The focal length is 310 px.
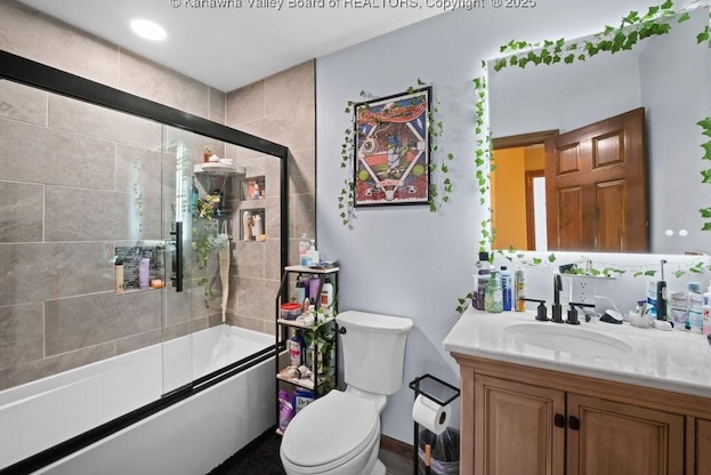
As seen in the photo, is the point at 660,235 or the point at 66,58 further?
the point at 66,58

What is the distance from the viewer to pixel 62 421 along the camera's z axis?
1.64m

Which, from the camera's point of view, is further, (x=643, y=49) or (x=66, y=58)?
(x=66, y=58)

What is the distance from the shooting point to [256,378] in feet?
6.51

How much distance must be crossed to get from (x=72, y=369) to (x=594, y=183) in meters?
2.94

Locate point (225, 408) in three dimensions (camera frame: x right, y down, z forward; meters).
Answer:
(-0.75, 0.99, 1.79)

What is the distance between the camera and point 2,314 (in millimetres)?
1579

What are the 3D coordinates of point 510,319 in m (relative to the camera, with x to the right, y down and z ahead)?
(0.70, 0.37, 1.41)

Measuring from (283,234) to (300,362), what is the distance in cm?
90

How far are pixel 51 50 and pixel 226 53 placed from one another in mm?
935

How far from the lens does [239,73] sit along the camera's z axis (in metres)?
2.40

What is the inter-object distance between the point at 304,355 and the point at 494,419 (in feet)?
4.09

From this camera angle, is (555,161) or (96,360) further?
(96,360)

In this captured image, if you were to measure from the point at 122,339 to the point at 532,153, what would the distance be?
2.68 m

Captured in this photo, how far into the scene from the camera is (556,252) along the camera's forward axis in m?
1.50

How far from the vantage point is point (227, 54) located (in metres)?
2.14

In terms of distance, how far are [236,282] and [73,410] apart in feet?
3.87

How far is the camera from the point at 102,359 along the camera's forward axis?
1.93 m

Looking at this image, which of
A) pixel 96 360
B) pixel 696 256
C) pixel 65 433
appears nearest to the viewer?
pixel 696 256

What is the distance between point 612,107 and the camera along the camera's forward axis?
1.38 metres

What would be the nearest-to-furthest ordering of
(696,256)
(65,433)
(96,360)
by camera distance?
(696,256) → (65,433) → (96,360)

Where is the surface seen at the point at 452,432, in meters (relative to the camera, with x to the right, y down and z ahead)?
(0.51, 1.04, 1.66)

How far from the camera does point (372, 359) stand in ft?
5.65
